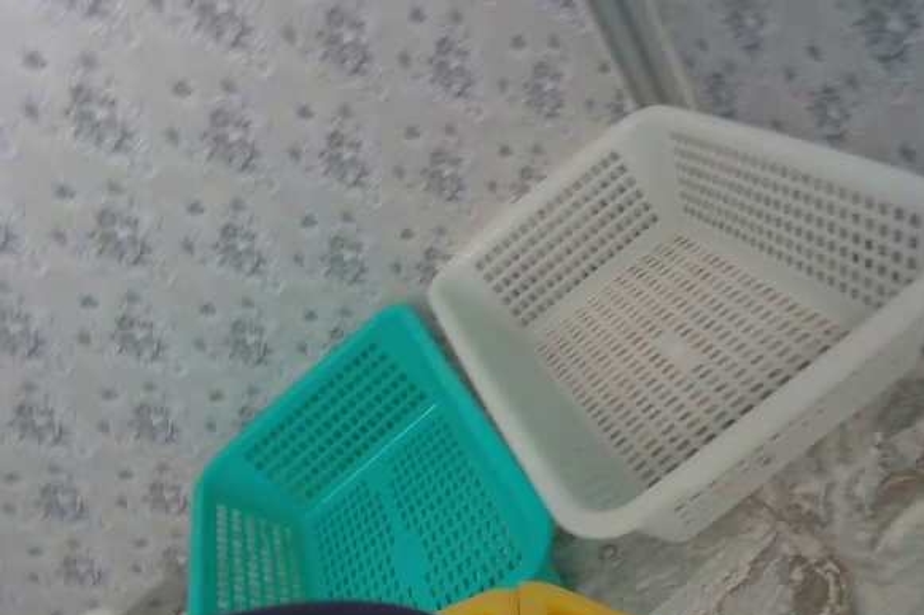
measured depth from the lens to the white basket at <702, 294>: 509 mm
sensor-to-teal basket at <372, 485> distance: 593 mm
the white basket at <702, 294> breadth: 263 mm
